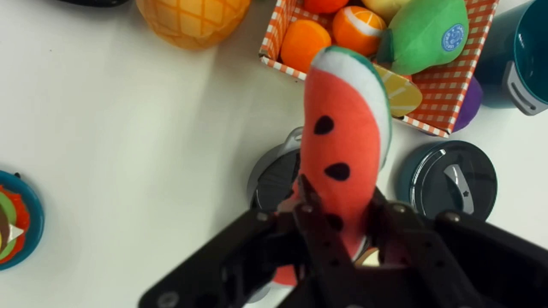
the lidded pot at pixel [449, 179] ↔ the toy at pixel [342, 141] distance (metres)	0.28
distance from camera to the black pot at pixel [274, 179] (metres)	0.27
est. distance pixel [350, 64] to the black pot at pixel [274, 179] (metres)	0.15
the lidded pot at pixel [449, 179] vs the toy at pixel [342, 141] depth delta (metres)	0.23
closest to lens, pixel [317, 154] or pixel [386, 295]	pixel [386, 295]
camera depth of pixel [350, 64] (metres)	0.13
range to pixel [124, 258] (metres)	0.33
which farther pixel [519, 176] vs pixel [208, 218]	pixel [519, 176]
